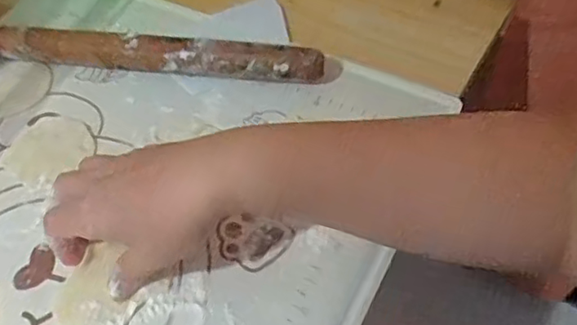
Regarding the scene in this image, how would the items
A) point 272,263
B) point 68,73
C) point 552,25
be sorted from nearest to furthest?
point 272,263 < point 68,73 < point 552,25

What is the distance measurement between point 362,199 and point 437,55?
203mm

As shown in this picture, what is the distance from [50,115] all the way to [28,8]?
0.130m

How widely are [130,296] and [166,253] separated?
6.2 cm

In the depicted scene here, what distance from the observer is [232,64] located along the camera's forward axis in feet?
1.519

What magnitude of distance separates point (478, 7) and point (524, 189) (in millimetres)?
240

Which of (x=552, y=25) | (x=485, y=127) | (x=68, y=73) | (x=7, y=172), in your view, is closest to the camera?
(x=485, y=127)

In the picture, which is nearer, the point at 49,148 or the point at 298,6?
the point at 49,148

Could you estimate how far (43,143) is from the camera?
44.8 cm

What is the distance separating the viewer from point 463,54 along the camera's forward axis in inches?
19.77

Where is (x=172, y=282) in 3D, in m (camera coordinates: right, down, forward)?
(-0.074, 0.076, 0.391)

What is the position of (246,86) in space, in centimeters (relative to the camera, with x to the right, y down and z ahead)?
(-3.3, -5.9, 47.3)

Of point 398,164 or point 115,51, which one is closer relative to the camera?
point 398,164

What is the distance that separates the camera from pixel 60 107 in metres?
0.475

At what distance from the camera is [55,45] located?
48.8 cm

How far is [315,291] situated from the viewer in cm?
38.7

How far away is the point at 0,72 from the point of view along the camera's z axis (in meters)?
0.493

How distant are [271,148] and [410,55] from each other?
0.207m

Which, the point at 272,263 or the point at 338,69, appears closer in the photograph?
the point at 272,263

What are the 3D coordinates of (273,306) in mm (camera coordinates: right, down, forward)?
(-9, 88, 381)

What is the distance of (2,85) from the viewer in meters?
0.488

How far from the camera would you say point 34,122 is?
18.52 inches

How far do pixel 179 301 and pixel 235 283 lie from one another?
0.120ft
